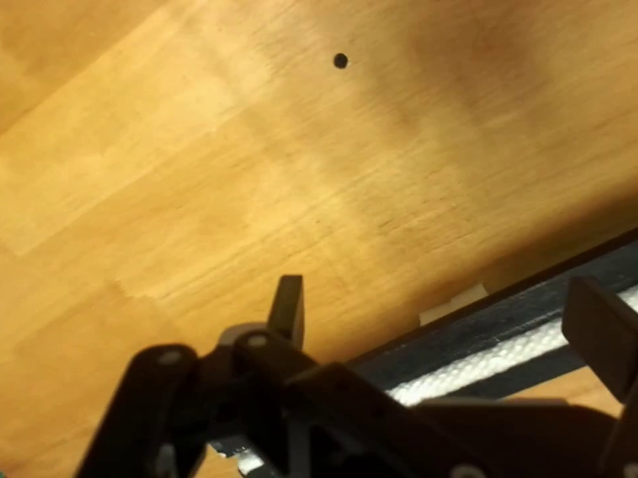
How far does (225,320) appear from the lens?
0.40 metres

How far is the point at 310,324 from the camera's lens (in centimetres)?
38.6

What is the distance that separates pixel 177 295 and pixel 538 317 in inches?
10.58

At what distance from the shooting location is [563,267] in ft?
0.91

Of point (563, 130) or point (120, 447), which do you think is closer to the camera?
point (120, 447)

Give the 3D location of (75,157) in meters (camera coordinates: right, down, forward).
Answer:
(-0.175, -0.059, 0.362)

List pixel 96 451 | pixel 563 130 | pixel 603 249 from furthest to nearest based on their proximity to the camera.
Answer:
pixel 563 130 > pixel 603 249 > pixel 96 451

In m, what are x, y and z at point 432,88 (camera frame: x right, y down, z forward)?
(0.070, -0.093, 0.298)

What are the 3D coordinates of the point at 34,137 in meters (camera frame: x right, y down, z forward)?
(-0.203, -0.073, 0.362)

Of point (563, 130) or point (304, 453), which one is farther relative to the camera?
point (563, 130)

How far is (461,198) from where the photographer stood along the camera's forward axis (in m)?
0.32

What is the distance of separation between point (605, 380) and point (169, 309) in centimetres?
33.8

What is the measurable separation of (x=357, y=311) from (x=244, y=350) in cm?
26.7

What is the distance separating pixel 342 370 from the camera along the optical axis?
9.6 centimetres

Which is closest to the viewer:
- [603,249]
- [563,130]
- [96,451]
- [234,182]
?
[96,451]

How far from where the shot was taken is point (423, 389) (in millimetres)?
321

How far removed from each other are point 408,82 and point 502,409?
9.63 inches

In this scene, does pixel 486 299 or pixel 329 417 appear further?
pixel 486 299

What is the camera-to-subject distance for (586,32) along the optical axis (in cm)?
27.0

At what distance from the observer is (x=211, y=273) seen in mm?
383

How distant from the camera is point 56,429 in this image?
0.49m

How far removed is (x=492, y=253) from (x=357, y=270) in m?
0.10

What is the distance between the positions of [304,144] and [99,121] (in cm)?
14.4
